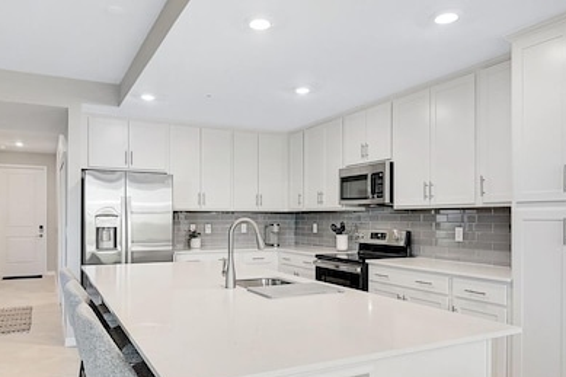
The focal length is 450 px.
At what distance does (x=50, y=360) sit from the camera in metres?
3.76

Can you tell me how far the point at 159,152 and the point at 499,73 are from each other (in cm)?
335

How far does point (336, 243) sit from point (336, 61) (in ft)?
7.84

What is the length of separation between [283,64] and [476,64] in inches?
53.5

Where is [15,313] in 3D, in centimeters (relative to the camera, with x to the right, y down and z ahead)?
(-347, 162, 556)

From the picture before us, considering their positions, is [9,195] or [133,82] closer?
[133,82]

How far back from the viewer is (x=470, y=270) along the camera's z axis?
3243 mm

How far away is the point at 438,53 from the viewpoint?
10.0ft

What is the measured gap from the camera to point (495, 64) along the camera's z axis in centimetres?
324

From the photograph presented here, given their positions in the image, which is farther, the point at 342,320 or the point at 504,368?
the point at 504,368

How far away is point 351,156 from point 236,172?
4.84ft

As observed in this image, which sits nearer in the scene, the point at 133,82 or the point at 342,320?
the point at 342,320

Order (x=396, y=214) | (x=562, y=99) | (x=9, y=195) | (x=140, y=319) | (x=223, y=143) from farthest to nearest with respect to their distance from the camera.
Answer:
(x=9, y=195), (x=223, y=143), (x=396, y=214), (x=562, y=99), (x=140, y=319)

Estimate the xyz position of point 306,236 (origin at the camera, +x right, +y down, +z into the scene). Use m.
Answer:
(0.30, 0.64, 5.90)

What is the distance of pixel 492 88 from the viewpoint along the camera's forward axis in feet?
10.7

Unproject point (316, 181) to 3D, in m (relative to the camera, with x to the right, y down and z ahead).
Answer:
(0.37, -0.07, 5.16)

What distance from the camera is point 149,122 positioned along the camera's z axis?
16.0 feet

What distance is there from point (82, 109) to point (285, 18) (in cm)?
277

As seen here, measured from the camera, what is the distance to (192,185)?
5.10m

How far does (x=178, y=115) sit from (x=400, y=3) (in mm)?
2902

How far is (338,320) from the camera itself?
5.39 feet

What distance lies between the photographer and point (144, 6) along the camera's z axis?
281 cm

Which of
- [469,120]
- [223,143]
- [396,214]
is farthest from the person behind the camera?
[223,143]
